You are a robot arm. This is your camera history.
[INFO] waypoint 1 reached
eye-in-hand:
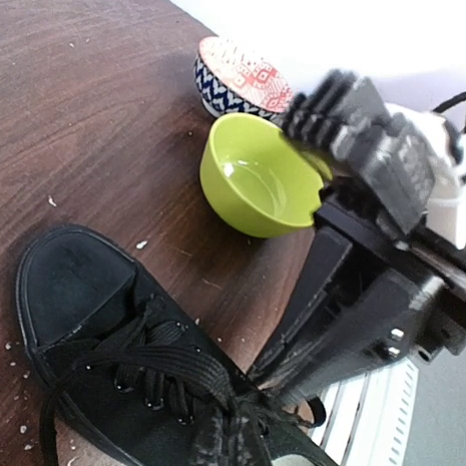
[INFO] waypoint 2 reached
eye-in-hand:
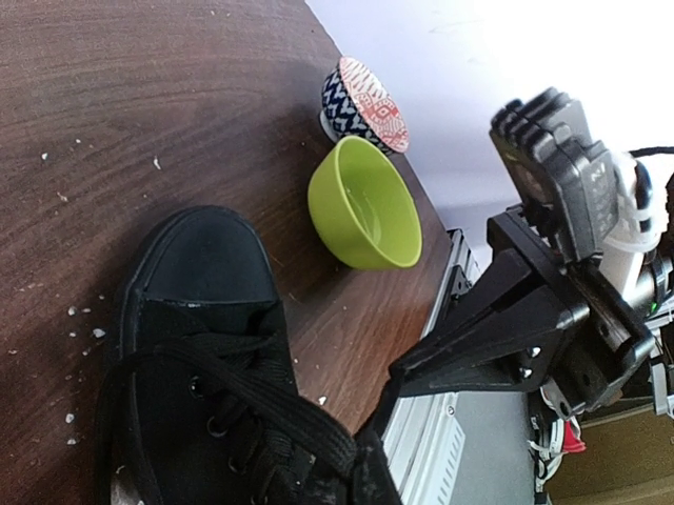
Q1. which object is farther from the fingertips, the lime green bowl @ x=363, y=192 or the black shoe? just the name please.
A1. The lime green bowl

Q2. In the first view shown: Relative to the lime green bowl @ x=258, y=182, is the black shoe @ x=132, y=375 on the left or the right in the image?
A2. Left

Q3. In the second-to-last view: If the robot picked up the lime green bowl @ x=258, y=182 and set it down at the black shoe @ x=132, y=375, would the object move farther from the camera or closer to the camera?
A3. Closer

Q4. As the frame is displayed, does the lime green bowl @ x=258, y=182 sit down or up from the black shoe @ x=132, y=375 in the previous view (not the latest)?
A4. Up

